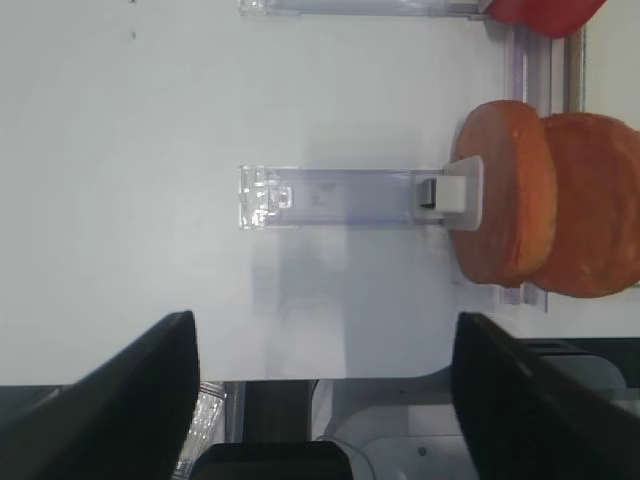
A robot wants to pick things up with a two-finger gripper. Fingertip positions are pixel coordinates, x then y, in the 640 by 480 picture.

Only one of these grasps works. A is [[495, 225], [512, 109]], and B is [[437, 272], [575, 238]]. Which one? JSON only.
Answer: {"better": "B", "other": "too_narrow"}

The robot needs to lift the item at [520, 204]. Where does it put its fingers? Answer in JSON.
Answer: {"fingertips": [[447, 161], [562, 256]]}

